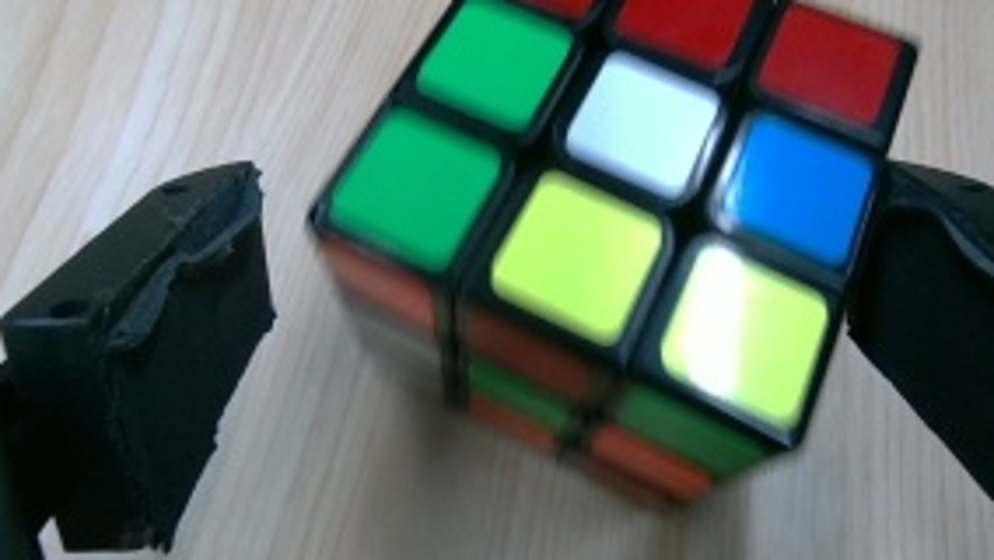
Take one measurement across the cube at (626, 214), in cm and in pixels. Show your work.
Real span ~ 5.2 cm
Edge pixels: (373, 123), (844, 293)
Span in pixels = sqrt((844 - 373)**2 + (293 - 123)**2) = 501 px
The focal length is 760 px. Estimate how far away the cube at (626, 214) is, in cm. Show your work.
Depth = focal length * real span / span in pixels = 760 * 5.2 / 501 = 7.9 cm
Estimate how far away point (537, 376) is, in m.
0.090
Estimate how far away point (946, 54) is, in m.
0.166
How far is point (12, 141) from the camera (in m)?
0.148
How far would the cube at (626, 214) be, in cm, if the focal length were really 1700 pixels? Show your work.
Depth = focal length * real span / span in pixels = 1700 * 5.2 / 501 = 17.6 cm
